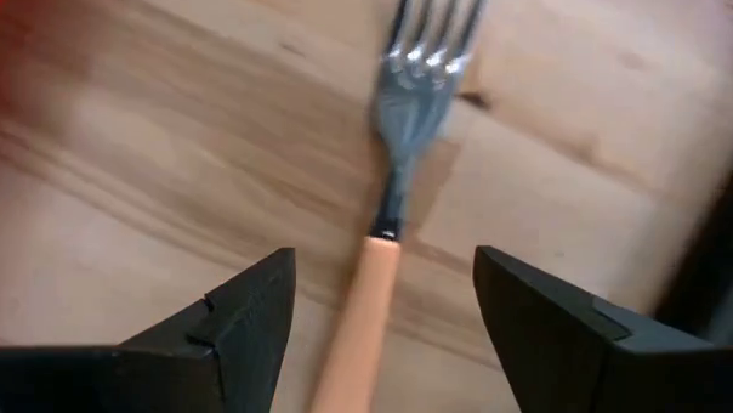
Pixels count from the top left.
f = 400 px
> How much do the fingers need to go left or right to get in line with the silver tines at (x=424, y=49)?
Right by 1.0 centimetres.
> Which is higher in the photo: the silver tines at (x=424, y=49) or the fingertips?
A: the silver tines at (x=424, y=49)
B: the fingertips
A
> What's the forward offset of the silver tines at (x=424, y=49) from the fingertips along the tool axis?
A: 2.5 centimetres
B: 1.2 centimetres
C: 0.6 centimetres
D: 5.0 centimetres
A
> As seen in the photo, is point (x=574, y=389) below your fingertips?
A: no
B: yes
B
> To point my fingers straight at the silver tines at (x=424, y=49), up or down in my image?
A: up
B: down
A
